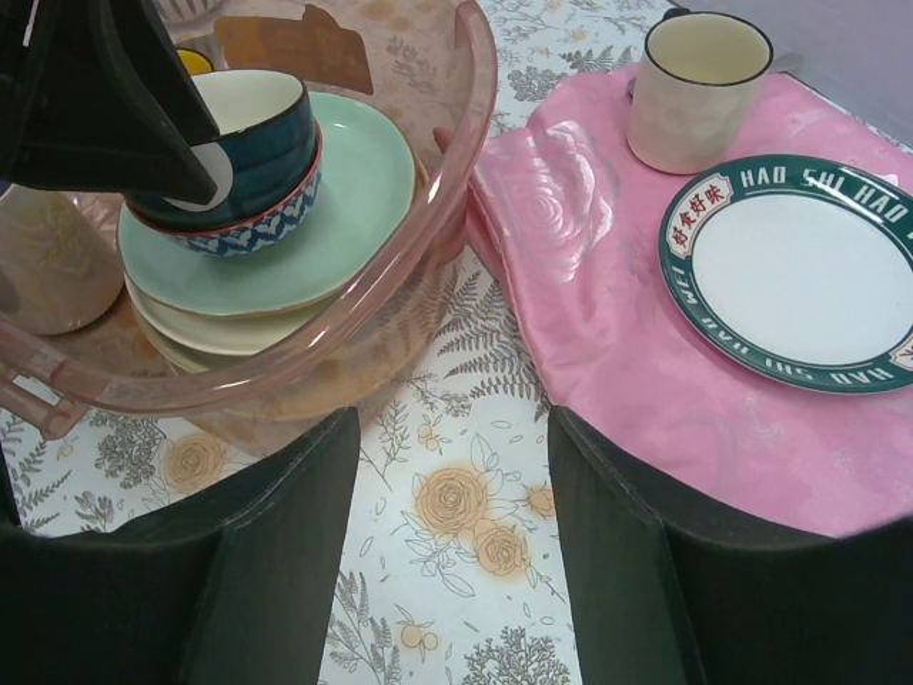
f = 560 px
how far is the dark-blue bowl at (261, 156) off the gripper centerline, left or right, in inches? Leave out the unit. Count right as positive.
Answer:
-3.8
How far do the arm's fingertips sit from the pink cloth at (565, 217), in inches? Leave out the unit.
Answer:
12.2
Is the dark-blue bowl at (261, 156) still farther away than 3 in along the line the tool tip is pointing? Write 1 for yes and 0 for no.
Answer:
1
